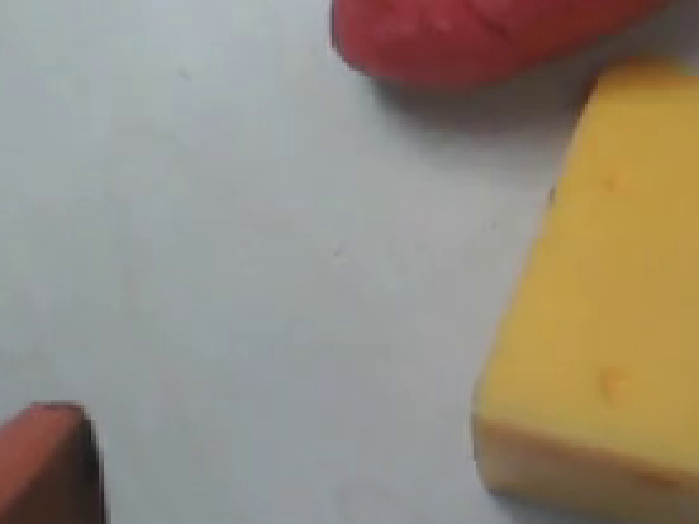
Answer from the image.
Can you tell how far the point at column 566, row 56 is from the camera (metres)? 0.195 m
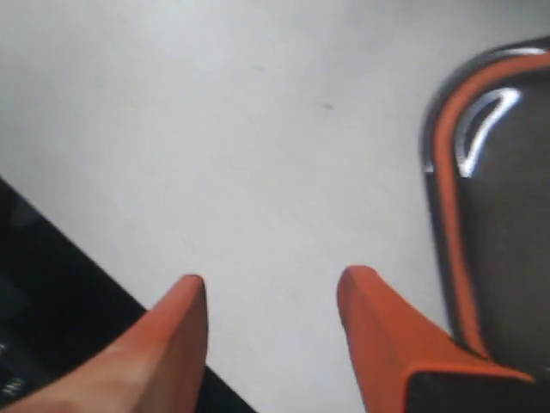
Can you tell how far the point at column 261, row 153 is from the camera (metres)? 0.222 m
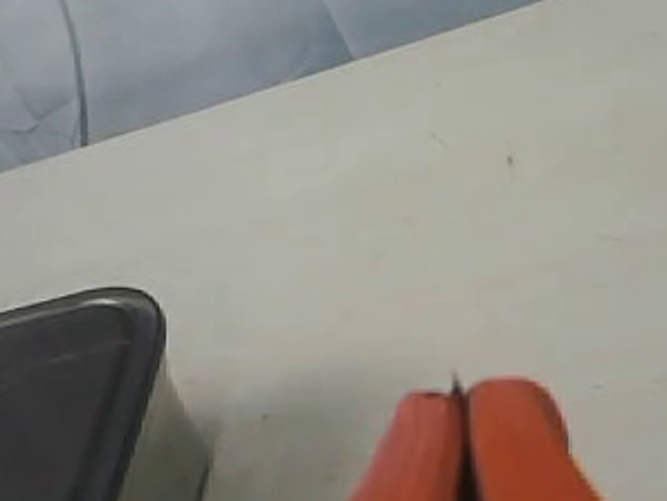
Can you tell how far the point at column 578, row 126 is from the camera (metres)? 0.520 m
